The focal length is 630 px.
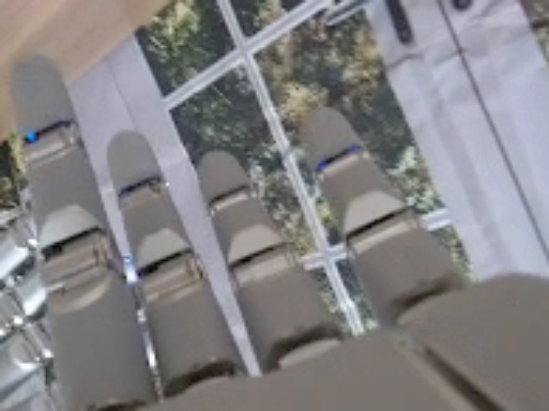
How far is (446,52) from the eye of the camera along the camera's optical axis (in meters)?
0.539

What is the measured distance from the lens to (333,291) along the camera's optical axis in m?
0.639

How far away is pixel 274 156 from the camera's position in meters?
0.634

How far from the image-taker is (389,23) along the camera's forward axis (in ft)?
1.827

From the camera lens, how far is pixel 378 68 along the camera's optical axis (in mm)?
568

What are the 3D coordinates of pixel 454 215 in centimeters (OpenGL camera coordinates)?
(13.9, -0.8, -56.7)

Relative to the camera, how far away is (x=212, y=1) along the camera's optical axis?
0.627m

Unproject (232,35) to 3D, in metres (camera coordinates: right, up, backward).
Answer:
(-0.046, 0.153, -0.626)

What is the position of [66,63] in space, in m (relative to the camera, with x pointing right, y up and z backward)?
(-0.223, 0.140, -0.641)

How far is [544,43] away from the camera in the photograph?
511 mm

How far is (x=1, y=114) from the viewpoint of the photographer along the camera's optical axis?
2.271 ft

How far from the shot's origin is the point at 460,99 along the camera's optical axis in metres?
0.543
